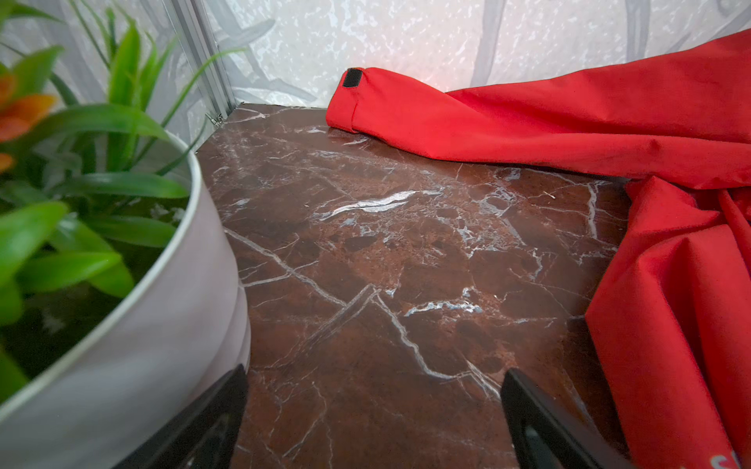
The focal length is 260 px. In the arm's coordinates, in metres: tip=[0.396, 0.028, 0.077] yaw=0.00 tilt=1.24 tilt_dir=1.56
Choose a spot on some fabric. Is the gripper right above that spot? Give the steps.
Fabric: at (650, 121)
Where the gripper would land: (371, 428)
Offset right in the image: about 0.278 m
Offset up in the image: about 0.224 m
Image right, in the arm's axes = (cos(yaw), sin(yaw)) = (cos(0.00), sin(0.00)) = (1.000, 0.000)
Image up, in the arm's axes = (-sin(yaw), cos(yaw)) = (0.000, 1.000)
Move = offset right * image right + offset up * image up = 0.278 * (1.000, 0.000) + 0.224 * (0.000, 1.000) = (0.278, 0.224) m
Target = tip + move = (0.396, 0.028) + (0.278, 0.224) = (0.674, 0.252) m
Length of the move = sqrt(0.278^2 + 0.224^2) = 0.357 m
Lined up (within 0.02 m)? 0.357 >= 0.02, so no
